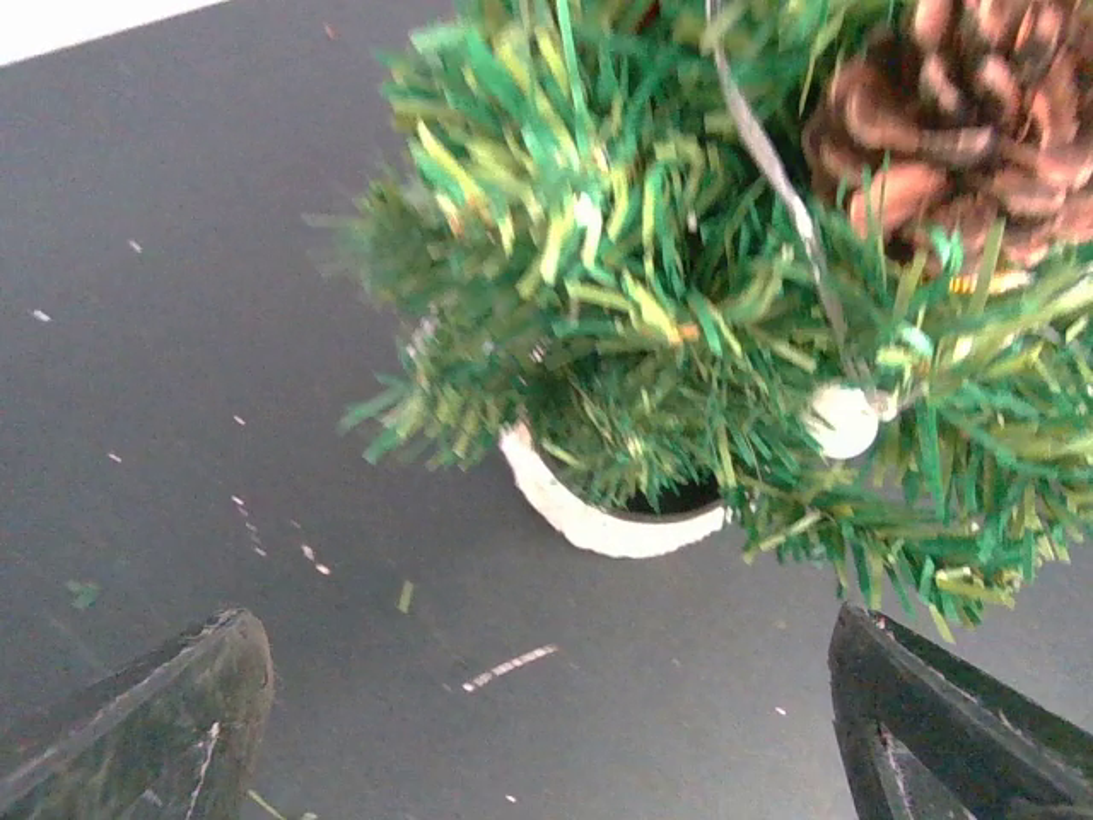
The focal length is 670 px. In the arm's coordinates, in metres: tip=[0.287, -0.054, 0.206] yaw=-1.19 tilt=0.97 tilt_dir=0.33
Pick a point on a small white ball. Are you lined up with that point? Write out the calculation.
Small white ball: at (841, 419)
Spot straight below the gripper: (518, 741)
Gap right in the picture ~ 0.058 m
Gap up in the picture ~ 0.047 m
Picture right, in the arm's axes = (cos(yaw), sin(yaw)) = (cos(-1.19), sin(-1.19)) = (0.372, -0.928)
Picture up, in the arm's axes = (-sin(yaw), cos(yaw)) = (0.928, 0.372)
Move = gap right * picture right + gap up * picture up = 0.058 * (0.372, -0.928) + 0.047 * (0.928, 0.372) = (0.065, -0.036) m
Goal = tip + move = (0.287, -0.054) + (0.065, -0.036) = (0.352, -0.090) m
Length of the move = sqrt(0.065**2 + (-0.036)**2) = 0.074 m
Lined up (within 0.02 m)? 0.074 >= 0.02, so no
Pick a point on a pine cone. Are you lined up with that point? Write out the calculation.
Pine cone: at (974, 98)
Spot straight below the gripper: (518, 741)
Gap right in the picture ~ 0.050 m
Gap up in the picture ~ 0.058 m
Picture right, in the arm's axes = (cos(yaw), sin(yaw)) = (cos(-1.19), sin(-1.19)) = (0.372, -0.928)
Picture up, in the arm's axes = (-sin(yaw), cos(yaw)) = (0.928, 0.372)
Move = gap right * picture right + gap up * picture up = 0.050 * (0.372, -0.928) + 0.058 * (0.928, 0.372) = (0.072, -0.025) m
Goal = tip + move = (0.287, -0.054) + (0.072, -0.025) = (0.359, -0.079) m
Length of the move = sqrt(0.072**2 + (-0.025)**2) = 0.076 m
Lined up (within 0.02 m)? 0.076 >= 0.02, so no
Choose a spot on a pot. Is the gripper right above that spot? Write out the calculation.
Pot: at (612, 533)
Spot straight below the gripper: (518, 741)
Gap right in the picture ~ 0.035 m
Gap up in the picture ~ 0.075 m
Picture right, in the arm's axes = (cos(yaw), sin(yaw)) = (cos(-1.19), sin(-1.19)) = (0.372, -0.928)
Picture up, in the arm's axes = (-sin(yaw), cos(yaw)) = (0.928, 0.372)
Move = gap right * picture right + gap up * picture up = 0.035 * (0.372, -0.928) + 0.075 * (0.928, 0.372) = (0.083, -0.005) m
Goal = tip + move = (0.287, -0.054) + (0.083, -0.005) = (0.370, -0.059) m
Length of the move = sqrt(0.083**2 + (-0.005)**2) = 0.083 m
Lined up (within 0.02 m)? 0.083 >= 0.02, so no
